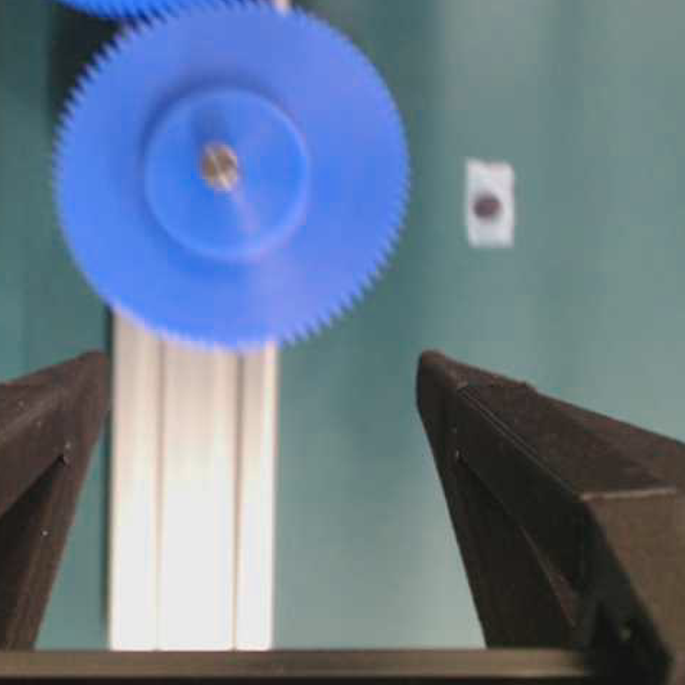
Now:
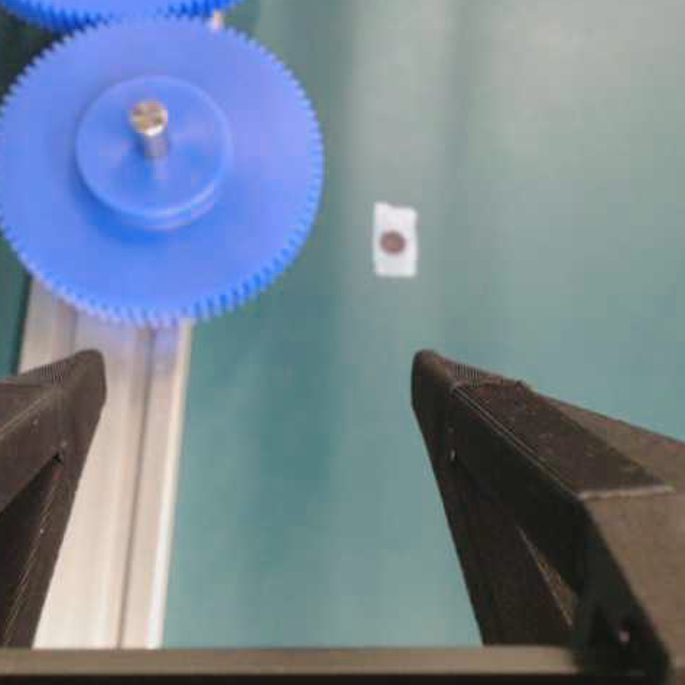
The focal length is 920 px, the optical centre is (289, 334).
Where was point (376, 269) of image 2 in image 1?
[469, 236]
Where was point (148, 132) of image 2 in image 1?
[217, 177]
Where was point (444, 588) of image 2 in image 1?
hidden
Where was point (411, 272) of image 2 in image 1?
[506, 238]
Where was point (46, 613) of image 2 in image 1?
[168, 596]
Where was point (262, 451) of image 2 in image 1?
[356, 436]
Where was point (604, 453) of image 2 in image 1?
on the gripper
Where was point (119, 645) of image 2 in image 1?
[234, 620]
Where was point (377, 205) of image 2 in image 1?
[469, 164]
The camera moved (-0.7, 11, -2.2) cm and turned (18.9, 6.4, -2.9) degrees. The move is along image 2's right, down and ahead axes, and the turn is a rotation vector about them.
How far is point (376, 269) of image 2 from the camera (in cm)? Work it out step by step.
Same point in image 1: (469, 236)
Lens distortion: small
Corrected for the turn = (469, 236) rotated by (-18.9, -6.4, 2.9) degrees = (363, 549)
Shift in y = 549 − 269 = 280 px
Pixels from centre = 549 − 334 = 215 px
Depth = (focal length × move down − pixels from centre × move ahead) ÷ shift = (920 × 11 − 215 × (-2.2)) ÷ 280 = (10120 − (-473)) ÷ 280 = 10593 ÷ 280 = 37.8 cm
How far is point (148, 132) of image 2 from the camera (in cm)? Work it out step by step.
Same point in image 1: (217, 177)
Lens distortion: small
Corrected for the turn = (217, 177) rotated by (-18.9, -6.4, 2.9) degrees = (112, 477)
Shift in y = 477 − 132 = 345 px
Pixels from centre = 477 − 334 = 143 px
Depth = (focal length × move down − pixels from centre × move ahead) ÷ shift = (920 × 11 − 143 × (-2.2)) ÷ 345 = (10120 − (-314.6)) ÷ 345 = 10434.6 ÷ 345 = 30.2 cm
